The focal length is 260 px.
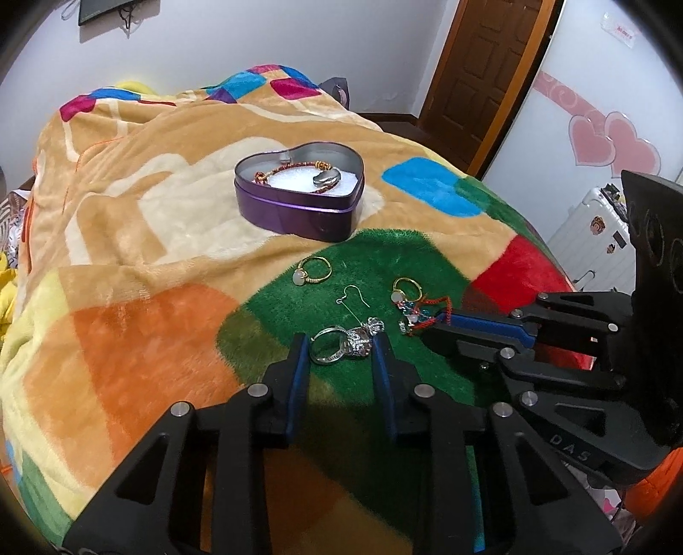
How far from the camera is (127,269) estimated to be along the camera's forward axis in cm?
12.0

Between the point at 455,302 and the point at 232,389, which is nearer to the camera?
the point at 232,389

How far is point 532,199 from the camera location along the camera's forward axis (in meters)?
0.887

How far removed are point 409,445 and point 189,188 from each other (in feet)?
0.766

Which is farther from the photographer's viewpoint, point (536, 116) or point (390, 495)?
point (536, 116)

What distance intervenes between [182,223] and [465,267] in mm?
207

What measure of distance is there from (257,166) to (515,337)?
0.689 ft

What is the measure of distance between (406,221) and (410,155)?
13.0cm

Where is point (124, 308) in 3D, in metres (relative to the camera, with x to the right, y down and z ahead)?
(-0.120, 0.018, 0.107)

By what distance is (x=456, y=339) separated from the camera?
122 millimetres

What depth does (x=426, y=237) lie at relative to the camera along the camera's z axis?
17.3 cm

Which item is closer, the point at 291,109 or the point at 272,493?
the point at 272,493

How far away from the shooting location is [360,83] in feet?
4.735

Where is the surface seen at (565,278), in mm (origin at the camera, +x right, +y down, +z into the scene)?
(234, 3, 201)

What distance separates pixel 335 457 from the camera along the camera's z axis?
0.090m

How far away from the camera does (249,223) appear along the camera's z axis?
17.9 centimetres

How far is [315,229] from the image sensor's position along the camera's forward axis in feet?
0.545

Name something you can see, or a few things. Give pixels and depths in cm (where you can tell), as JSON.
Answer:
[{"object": "colourful plush blanket", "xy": [150, 256], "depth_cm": 14.5}, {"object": "hook earring", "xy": [375, 326]}, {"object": "white suitcase", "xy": [589, 231]}, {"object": "purple heart-shaped tin", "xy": [299, 214], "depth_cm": 15.9}, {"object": "wooden door", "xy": [478, 68], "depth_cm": 119.7}, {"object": "red-gold bracelet", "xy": [295, 169]}]
